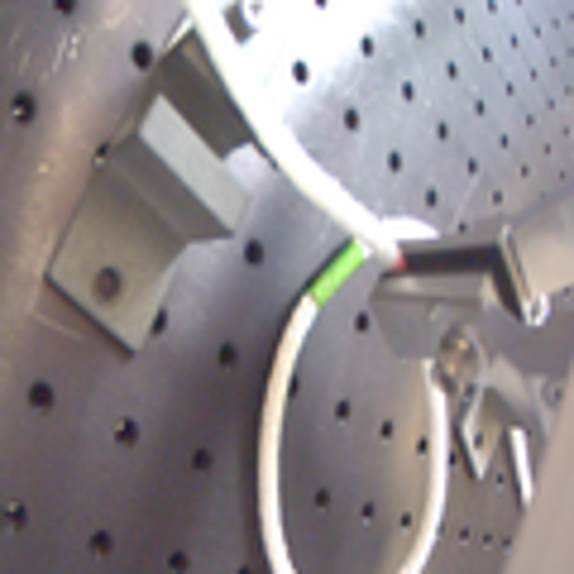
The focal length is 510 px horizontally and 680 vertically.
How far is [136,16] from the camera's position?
0.12 meters

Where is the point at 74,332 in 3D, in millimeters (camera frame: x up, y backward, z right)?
(-8, -115, -52)

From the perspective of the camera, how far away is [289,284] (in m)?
0.15

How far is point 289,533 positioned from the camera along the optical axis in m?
0.15

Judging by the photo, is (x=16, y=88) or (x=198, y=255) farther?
(x=198, y=255)

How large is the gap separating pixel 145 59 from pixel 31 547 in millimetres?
101

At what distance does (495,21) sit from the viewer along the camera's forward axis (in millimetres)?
227

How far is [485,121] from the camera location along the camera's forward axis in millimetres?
220

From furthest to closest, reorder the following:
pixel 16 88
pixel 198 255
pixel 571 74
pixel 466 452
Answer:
pixel 571 74
pixel 466 452
pixel 198 255
pixel 16 88

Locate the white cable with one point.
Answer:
(270, 442)

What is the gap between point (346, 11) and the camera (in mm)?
166

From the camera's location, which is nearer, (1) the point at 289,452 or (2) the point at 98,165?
(2) the point at 98,165

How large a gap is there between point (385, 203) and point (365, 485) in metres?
0.08

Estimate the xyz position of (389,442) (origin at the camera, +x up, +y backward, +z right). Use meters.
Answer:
(-0.044, -0.182, 0.038)

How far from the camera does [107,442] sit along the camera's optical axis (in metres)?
0.12

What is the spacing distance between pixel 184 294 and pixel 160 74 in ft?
0.14

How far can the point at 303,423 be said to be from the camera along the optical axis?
158mm

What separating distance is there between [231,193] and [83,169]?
0.04m
